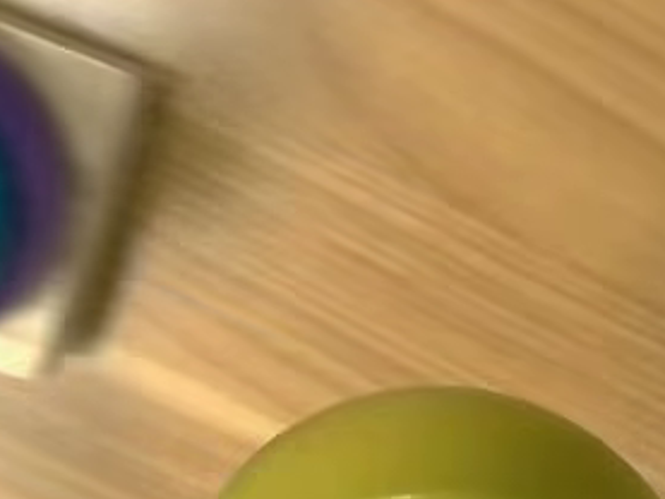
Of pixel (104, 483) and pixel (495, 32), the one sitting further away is pixel (104, 483).
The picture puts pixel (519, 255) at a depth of 240 mm.
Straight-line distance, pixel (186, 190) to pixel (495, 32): 89 mm.
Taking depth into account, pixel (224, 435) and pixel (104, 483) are 38 mm apart.
